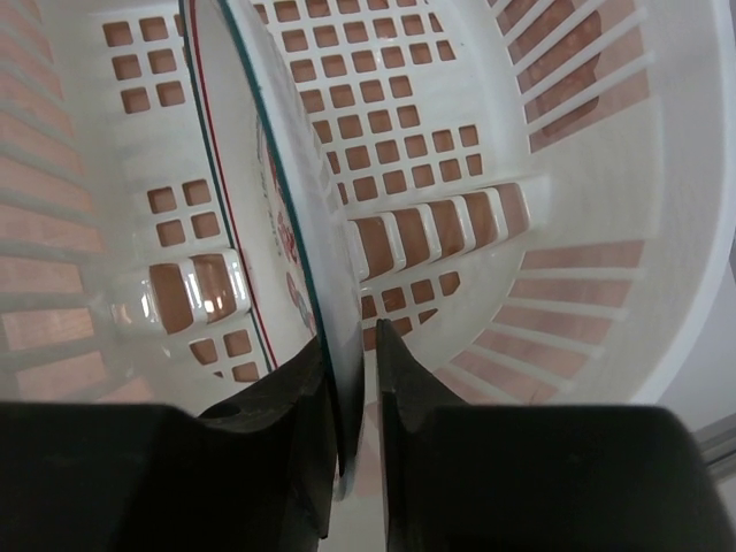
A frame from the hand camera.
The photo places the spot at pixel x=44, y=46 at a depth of 248 mm.
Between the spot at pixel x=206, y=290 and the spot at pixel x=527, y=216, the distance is 203 mm.
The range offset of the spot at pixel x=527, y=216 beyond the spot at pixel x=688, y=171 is 90 mm.
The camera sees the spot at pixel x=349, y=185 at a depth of 309 mm.
